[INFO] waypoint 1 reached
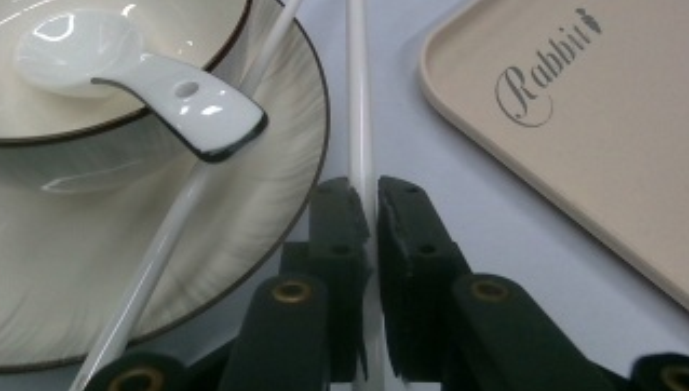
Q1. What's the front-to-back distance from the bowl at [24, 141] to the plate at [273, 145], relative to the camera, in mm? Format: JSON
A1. {"estimate_mm": 75}

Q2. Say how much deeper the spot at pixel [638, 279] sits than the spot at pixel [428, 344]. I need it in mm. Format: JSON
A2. {"estimate_mm": 123}

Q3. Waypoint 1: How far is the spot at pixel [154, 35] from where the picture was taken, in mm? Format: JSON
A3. {"estimate_mm": 168}

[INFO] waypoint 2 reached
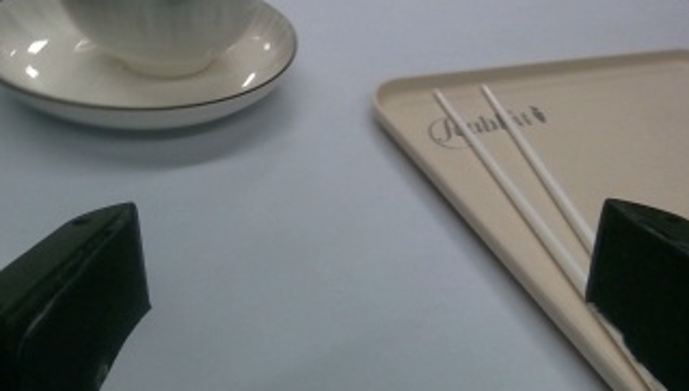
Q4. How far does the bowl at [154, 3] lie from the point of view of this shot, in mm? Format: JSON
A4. {"estimate_mm": 218}

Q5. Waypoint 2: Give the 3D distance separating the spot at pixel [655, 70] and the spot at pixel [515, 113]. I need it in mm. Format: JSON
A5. {"estimate_mm": 195}

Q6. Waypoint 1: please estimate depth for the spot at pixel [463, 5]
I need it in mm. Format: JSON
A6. {"estimate_mm": 241}

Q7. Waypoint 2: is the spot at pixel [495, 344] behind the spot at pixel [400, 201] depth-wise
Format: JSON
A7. {"estimate": false}

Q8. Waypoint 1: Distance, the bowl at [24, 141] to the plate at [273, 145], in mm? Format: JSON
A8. {"estimate_mm": 88}

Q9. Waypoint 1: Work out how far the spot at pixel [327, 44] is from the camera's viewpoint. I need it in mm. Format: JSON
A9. {"estimate_mm": 228}

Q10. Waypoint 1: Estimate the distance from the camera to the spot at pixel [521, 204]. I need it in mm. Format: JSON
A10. {"estimate_mm": 206}

